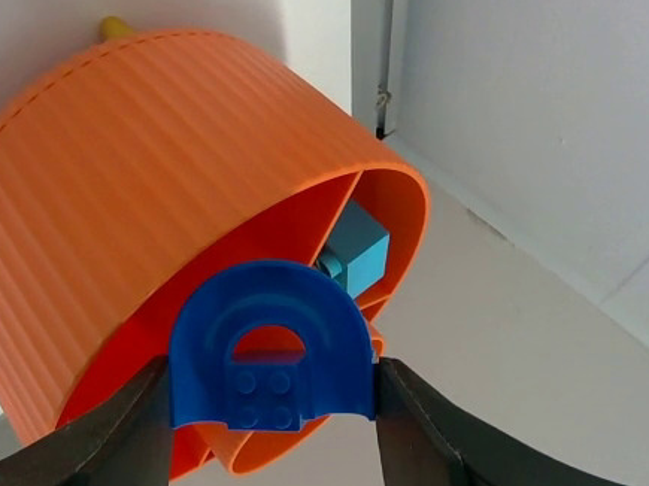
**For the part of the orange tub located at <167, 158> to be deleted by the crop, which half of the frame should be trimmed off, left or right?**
left

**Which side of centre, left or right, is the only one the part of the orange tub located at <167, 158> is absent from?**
right

